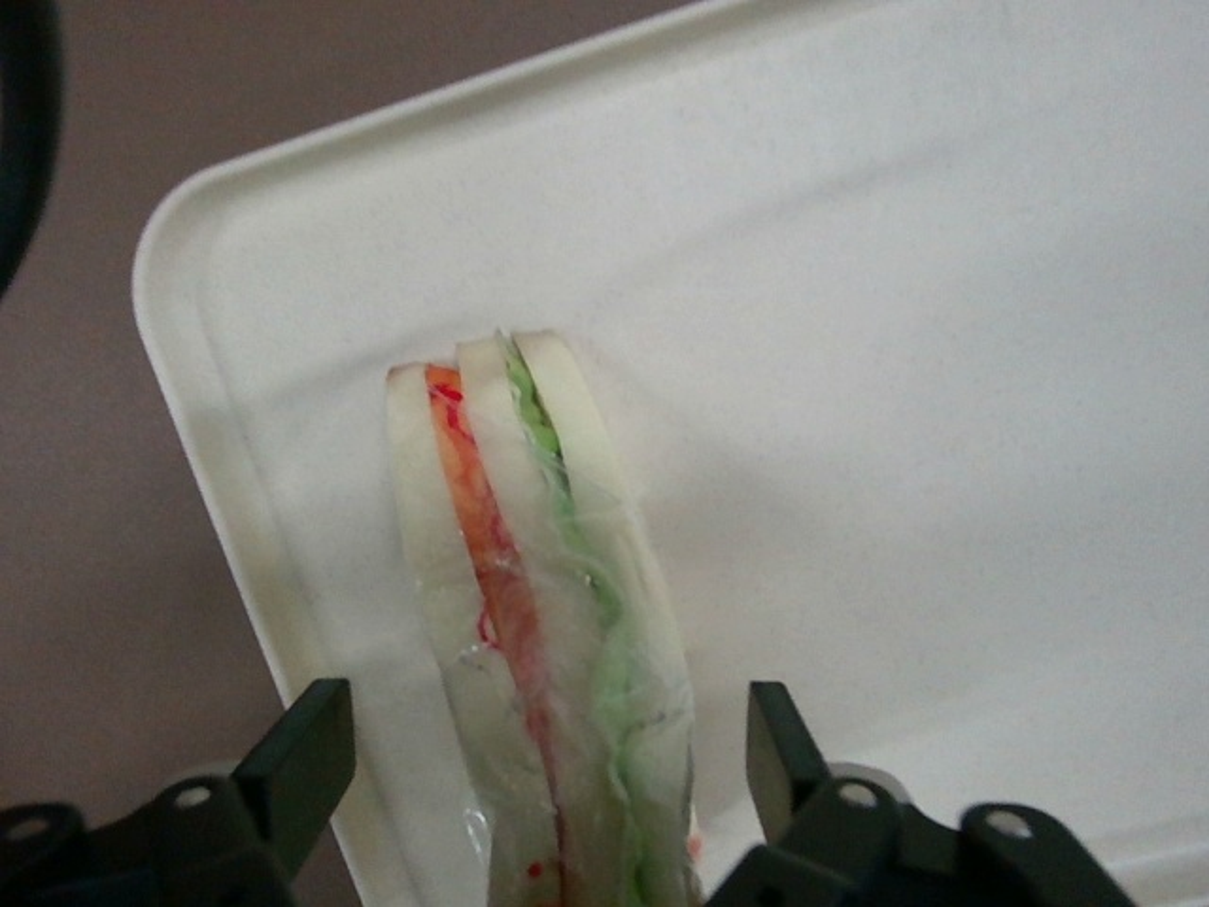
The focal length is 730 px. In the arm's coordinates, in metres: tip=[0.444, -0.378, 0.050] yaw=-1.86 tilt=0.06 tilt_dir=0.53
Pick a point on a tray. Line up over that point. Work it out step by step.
Tray: at (866, 259)
Where the gripper would land: (555, 698)
Gap right in the picture ≈ 0.079 m
Gap up in the picture ≈ 0.101 m
Picture right, in the arm's axes = (cos(yaw), sin(yaw)) = (cos(-1.86), sin(-1.86)) = (-0.285, -0.958)
Picture up, in the arm's axes = (-sin(yaw), cos(yaw)) = (0.958, -0.285)
Move = gap right · picture right + gap up · picture up = 0.079 · (-0.285, -0.958) + 0.101 · (0.958, -0.285) = (0.074, -0.104) m
Goal = tip + move = (0.444, -0.378) + (0.074, -0.104) = (0.518, -0.482) m
Distance to move = √(0.074² + (-0.104)²) = 0.128 m
Lined up already (within 0.02 m)? 0.128 ≥ 0.02, so no
